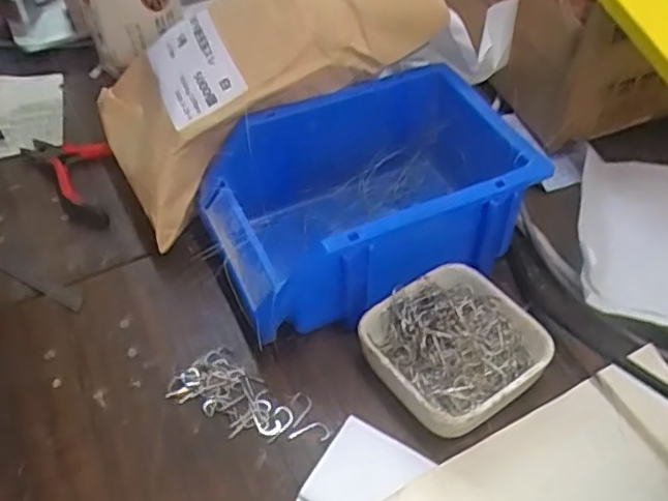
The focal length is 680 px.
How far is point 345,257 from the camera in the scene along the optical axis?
0.348 metres

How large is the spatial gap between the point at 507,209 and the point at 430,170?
0.097 meters

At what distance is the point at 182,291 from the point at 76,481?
0.129 metres

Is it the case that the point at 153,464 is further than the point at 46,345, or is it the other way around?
the point at 46,345

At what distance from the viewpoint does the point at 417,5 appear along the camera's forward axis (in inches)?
17.12

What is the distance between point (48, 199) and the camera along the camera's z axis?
485mm

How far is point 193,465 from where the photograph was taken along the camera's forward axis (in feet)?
1.147

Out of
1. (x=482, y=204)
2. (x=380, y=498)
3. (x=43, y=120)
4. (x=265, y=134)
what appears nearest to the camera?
(x=380, y=498)

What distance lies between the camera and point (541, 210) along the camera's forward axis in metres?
0.475

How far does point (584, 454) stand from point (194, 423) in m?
0.203

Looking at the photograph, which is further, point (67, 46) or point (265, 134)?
point (67, 46)

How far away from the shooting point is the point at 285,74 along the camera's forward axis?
0.410 m

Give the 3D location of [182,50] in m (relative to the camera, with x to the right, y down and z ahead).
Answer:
(-0.097, -0.128, 0.434)

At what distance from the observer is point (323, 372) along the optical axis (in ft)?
1.261

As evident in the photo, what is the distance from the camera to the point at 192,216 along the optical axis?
0.447 m

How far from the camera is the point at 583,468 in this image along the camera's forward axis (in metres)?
0.340

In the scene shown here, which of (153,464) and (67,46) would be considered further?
(67,46)

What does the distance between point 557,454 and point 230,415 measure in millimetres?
172

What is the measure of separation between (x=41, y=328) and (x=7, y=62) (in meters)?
0.291

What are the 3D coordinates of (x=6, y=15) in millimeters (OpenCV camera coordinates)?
(-289, -207, 600)

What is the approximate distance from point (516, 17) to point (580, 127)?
89mm

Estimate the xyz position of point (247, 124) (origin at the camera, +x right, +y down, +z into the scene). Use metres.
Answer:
(-0.052, -0.076, 0.411)

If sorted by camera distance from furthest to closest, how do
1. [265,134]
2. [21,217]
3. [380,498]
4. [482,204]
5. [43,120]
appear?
[43,120], [21,217], [265,134], [482,204], [380,498]
